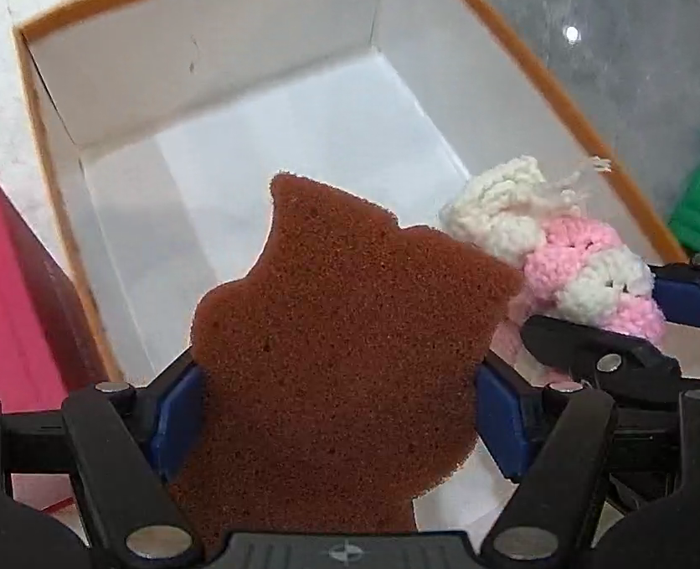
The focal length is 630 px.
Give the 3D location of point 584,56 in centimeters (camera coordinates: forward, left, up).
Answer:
(92.4, -38.7, 36.4)

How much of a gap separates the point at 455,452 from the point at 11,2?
0.430m

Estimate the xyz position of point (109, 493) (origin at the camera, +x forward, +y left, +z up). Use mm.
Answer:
(72, 30, -27)

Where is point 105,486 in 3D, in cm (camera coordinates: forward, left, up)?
(7.3, 3.1, -2.6)

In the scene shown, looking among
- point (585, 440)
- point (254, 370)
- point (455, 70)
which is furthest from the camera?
point (455, 70)

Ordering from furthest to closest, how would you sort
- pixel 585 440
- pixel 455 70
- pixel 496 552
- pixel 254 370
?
pixel 455 70, pixel 254 370, pixel 585 440, pixel 496 552

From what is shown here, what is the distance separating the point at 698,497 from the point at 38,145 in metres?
0.235

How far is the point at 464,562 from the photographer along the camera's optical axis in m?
0.059

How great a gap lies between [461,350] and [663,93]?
0.978 metres

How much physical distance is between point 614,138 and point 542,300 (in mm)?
797

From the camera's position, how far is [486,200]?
0.186 m

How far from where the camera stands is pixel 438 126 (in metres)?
0.350

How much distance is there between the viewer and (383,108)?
0.353m

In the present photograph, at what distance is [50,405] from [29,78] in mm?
139

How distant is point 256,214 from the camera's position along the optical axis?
1.056 ft

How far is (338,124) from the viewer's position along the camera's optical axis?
0.347 m

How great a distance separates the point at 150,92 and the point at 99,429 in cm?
25.2

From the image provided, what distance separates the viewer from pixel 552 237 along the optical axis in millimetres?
182

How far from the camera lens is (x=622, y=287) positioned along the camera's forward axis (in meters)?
0.176

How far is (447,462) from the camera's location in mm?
136

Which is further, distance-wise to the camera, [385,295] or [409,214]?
[409,214]

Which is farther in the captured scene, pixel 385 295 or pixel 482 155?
pixel 482 155
